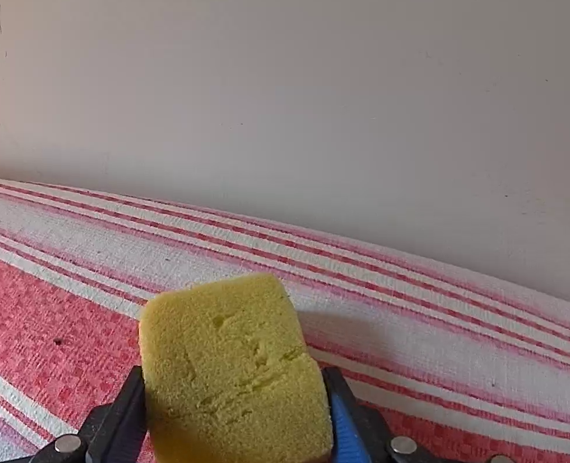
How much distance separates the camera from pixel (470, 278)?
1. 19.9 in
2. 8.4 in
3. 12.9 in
2
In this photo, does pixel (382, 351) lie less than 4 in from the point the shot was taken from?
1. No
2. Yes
1
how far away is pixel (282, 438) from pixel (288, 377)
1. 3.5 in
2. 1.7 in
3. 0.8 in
3
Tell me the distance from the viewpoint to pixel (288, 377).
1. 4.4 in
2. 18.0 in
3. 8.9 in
1
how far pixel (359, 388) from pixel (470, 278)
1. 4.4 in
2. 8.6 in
1
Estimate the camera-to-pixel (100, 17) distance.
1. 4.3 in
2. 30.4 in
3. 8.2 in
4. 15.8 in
3
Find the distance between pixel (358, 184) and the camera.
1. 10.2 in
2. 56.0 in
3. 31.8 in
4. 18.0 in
1
